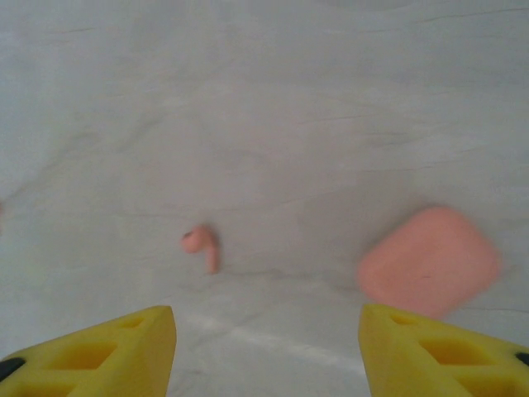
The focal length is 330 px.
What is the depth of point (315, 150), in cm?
17.9
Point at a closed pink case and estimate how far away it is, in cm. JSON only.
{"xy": [430, 260], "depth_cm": 14.9}
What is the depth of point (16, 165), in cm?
26.0
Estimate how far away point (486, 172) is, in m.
0.154
